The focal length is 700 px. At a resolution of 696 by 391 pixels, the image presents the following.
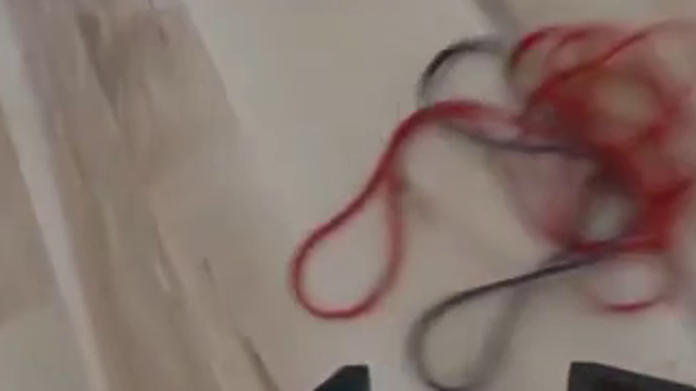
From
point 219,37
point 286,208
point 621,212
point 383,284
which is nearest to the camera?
point 621,212

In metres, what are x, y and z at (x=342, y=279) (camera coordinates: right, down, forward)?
(-0.001, 0.027, 0.222)

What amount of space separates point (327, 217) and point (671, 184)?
10.6 centimetres

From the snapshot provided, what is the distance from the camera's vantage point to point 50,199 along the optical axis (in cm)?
27.6

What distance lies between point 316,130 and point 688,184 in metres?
0.12

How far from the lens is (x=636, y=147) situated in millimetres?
200

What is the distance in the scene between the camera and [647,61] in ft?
0.69

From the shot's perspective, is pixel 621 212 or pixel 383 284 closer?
pixel 621 212

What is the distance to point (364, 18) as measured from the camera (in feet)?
0.83

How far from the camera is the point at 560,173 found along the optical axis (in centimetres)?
20.5

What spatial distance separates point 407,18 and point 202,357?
133mm

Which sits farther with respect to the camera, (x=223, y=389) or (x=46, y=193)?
(x=46, y=193)

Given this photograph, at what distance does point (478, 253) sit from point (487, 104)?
49 mm

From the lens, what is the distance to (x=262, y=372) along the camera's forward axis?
221mm

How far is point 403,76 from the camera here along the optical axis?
23.8 centimetres

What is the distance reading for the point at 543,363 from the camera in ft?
0.62

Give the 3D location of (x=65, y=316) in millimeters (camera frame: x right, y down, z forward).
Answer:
(-101, 44, 256)

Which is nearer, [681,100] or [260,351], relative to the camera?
[681,100]

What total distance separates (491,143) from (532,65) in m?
0.03

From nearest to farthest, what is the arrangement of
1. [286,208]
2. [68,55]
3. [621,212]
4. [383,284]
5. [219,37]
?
[621,212]
[383,284]
[286,208]
[219,37]
[68,55]

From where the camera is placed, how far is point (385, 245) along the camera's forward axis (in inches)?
8.65

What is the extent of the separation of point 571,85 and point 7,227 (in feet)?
0.70

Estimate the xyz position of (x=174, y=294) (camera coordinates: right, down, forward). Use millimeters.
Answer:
(-59, 35, 242)
